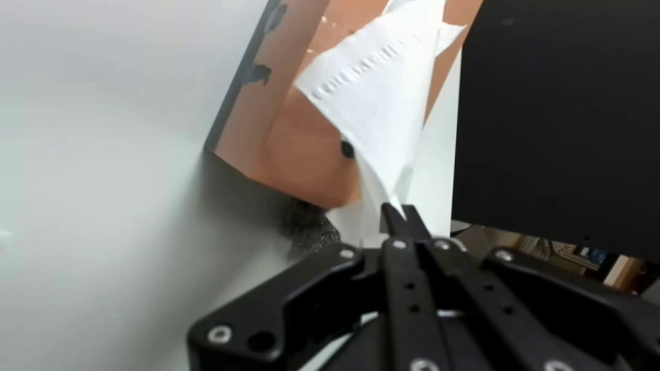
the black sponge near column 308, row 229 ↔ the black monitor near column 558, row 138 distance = 47.2 centimeters
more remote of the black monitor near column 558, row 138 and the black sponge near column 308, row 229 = The black monitor
